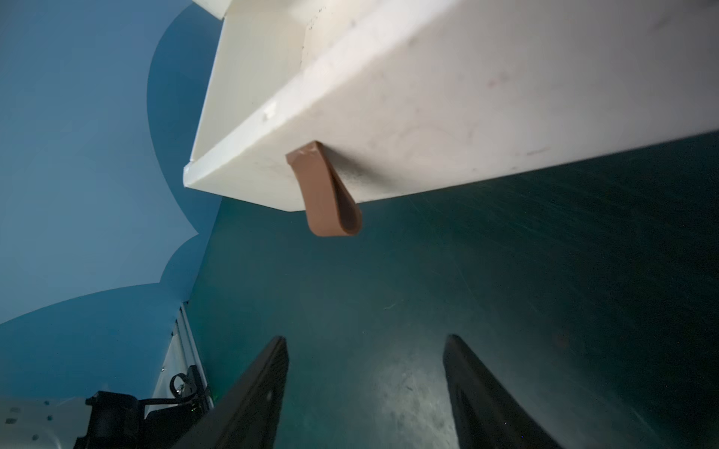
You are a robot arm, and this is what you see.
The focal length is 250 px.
From the camera's viewpoint, is point <387, 253> closer in than point <171, 61>? True or false?
Answer:
True.
Work out how far point <171, 61> is from point <126, 155>.
Answer:
The real-world distance between point <171, 61> and point <126, 155> is approximately 21.5 centimeters.
Point <632, 337> and point <145, 335>: which one is nearer to the camera?
Answer:
From the camera's viewpoint, the closer of point <632, 337> and point <145, 335> is point <632, 337>.
What depth does the camera see point <640, 414> at?
Answer:
Seen from the camera, point <640, 414> lies at a depth of 10.7 centimeters.
